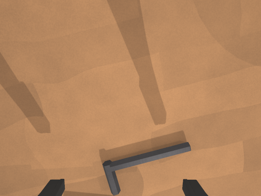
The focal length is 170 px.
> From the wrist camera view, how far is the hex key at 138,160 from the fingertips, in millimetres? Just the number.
18
